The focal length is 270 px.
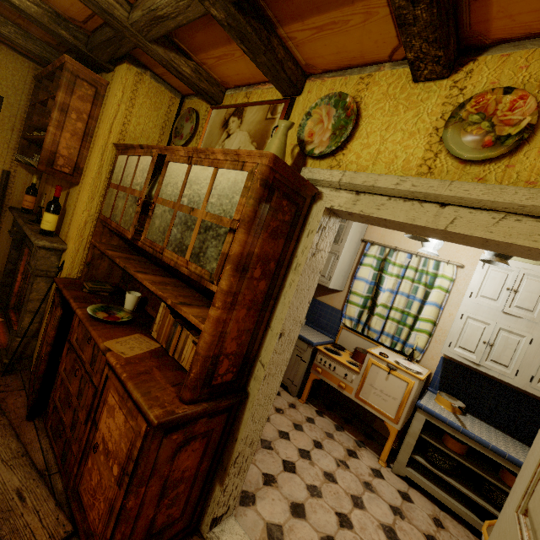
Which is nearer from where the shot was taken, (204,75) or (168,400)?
(168,400)

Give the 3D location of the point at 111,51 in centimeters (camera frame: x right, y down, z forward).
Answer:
(-120, -166, 205)

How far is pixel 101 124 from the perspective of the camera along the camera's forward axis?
2332 millimetres

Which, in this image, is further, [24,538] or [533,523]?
[24,538]

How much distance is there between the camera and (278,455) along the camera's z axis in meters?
2.53

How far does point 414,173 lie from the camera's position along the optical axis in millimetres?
1255

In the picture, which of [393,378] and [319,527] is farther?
[393,378]

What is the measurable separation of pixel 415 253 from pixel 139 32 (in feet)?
11.4

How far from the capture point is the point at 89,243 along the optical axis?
2438mm

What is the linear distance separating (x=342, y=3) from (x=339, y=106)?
429mm

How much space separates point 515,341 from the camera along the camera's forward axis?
252 centimetres

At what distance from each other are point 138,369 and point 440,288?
330 cm

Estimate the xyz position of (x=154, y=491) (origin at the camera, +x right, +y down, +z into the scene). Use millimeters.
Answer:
(-562, 1081, 1317)

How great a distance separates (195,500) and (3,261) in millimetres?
3761

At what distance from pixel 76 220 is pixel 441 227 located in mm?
2720

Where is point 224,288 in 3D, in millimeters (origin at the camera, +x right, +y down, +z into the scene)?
(-211, 85, 1264)

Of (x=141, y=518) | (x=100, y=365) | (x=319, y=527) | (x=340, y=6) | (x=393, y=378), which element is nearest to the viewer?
(x=340, y=6)

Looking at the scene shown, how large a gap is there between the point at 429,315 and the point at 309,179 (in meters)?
2.68

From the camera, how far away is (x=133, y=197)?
6.12ft

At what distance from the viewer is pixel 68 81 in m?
2.20

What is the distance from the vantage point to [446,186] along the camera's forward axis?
3.61 feet

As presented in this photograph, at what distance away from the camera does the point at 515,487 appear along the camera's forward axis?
94cm

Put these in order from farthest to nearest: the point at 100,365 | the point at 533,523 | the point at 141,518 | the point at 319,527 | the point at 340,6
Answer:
the point at 319,527
the point at 100,365
the point at 141,518
the point at 340,6
the point at 533,523
